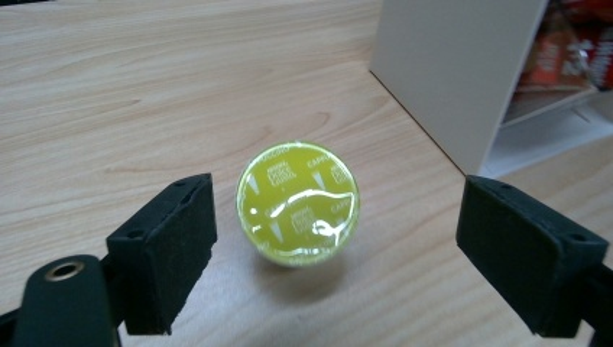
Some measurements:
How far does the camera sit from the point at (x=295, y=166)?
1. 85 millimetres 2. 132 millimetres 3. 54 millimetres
2.
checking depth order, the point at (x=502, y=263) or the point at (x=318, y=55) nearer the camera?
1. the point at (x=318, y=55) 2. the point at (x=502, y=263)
2.
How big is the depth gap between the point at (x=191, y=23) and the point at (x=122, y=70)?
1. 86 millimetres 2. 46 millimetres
2.
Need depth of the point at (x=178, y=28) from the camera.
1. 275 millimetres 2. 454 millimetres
1.
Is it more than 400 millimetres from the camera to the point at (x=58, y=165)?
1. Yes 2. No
2.
